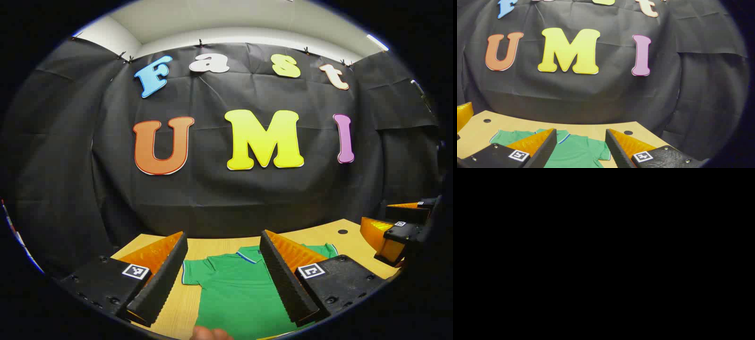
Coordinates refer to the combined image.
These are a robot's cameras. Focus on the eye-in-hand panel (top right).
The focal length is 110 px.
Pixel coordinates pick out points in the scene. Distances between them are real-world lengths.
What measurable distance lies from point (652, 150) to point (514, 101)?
74.4 cm

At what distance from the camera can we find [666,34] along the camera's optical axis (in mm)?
769

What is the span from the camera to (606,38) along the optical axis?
0.66 meters

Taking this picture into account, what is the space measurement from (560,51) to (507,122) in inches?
23.80

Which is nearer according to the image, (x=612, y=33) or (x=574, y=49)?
(x=574, y=49)

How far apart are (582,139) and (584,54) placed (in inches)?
21.03

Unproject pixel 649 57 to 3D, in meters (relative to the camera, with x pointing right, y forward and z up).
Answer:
(0.322, 0.744, 0.205)

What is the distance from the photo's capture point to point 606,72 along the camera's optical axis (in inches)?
26.37

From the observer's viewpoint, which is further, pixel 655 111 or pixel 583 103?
pixel 655 111

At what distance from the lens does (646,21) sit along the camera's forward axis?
72.1 cm

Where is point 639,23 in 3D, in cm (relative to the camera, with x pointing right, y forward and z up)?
(28.8, 70.9, 51.2)

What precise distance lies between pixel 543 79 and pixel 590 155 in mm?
520

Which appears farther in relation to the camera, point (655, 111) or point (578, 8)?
point (655, 111)

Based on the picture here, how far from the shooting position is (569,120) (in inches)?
25.21

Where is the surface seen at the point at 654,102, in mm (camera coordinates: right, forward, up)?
(381, 797, -162)

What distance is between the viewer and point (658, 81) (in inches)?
30.88

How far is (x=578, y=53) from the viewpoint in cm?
61.5

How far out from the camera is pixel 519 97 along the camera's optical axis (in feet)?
1.72

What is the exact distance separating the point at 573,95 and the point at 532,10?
0.73m

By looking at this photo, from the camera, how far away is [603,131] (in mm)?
596

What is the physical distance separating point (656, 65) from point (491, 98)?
121.8cm
